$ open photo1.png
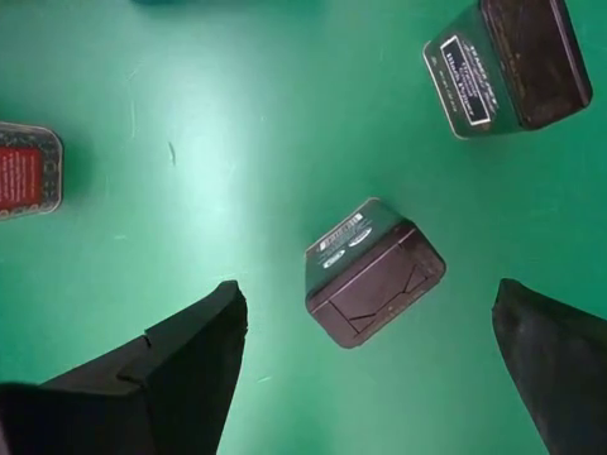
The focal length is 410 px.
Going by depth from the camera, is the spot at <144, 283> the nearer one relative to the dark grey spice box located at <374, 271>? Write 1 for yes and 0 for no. 0
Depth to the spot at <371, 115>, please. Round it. 24 centimeters.
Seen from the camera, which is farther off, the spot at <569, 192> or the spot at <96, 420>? The spot at <569, 192>.
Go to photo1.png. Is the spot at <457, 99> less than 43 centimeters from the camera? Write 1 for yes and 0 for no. 1
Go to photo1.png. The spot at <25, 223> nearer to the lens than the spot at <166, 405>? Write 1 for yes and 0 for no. 0
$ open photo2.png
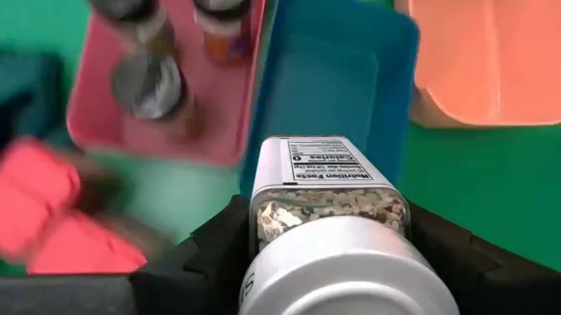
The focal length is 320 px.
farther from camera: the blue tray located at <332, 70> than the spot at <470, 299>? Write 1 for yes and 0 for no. 1
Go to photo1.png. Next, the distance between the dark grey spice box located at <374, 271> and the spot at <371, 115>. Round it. 11 centimeters.
